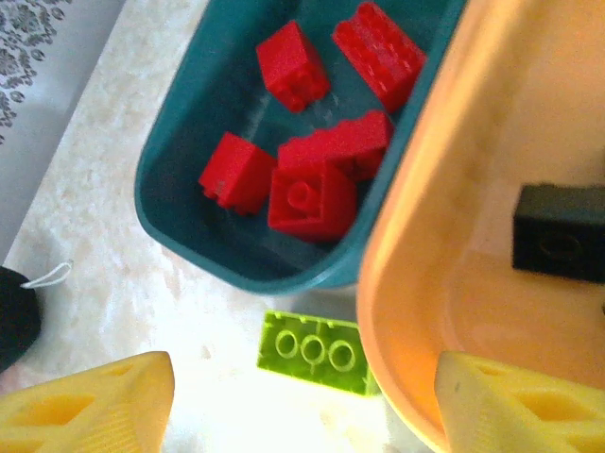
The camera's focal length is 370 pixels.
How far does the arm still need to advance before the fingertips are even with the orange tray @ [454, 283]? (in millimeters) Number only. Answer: 75
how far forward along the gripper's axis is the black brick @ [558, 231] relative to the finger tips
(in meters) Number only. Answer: 0.050
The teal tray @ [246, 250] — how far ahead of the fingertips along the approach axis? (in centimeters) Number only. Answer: 13.8
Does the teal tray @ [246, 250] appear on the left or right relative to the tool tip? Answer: left
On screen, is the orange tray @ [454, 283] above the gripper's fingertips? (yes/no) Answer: yes
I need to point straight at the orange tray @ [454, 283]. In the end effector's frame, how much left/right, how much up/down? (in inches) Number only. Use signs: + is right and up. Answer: 2.8, -1.0
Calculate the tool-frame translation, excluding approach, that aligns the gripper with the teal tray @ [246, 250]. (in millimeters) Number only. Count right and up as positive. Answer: -36, -41
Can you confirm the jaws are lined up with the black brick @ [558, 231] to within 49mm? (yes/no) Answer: no
